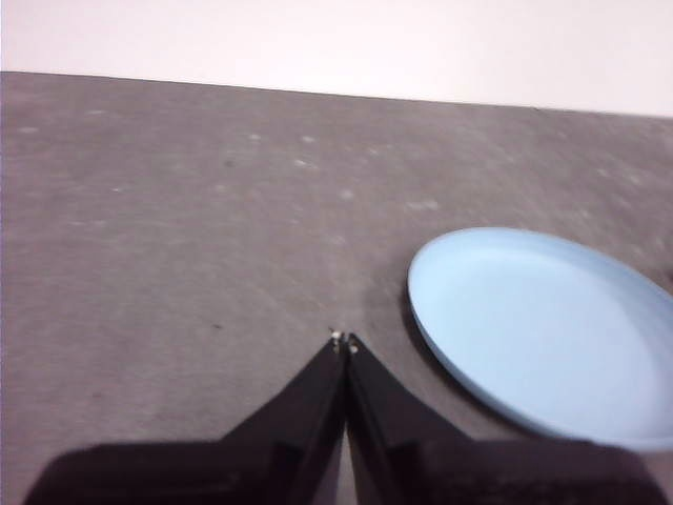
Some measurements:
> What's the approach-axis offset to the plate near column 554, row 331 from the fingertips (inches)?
Still 7.0 inches.
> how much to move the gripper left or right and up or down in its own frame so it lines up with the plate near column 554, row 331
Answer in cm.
You'd move 14.6 centimeters to the right and 9.6 centimeters down.
